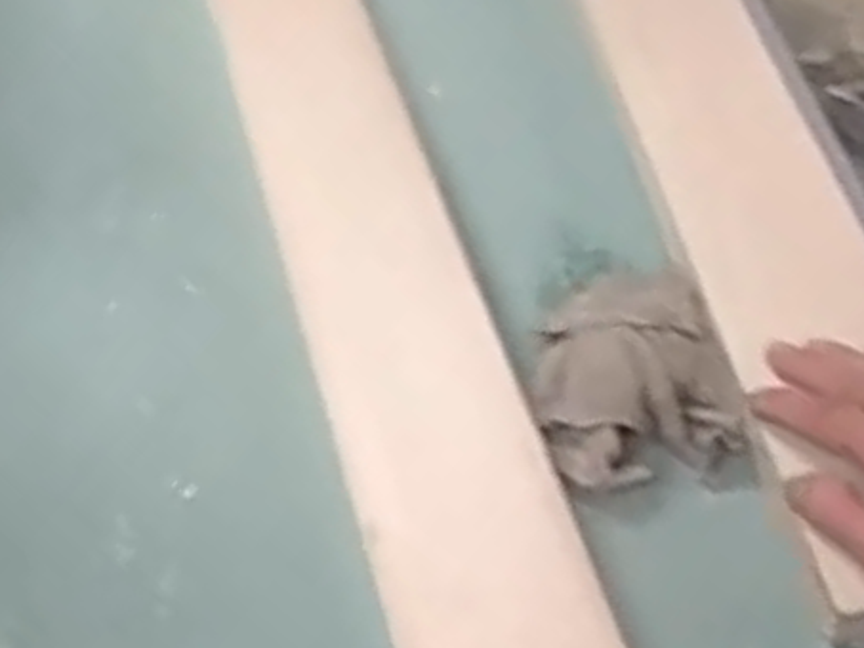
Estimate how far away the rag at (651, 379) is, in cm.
76.4
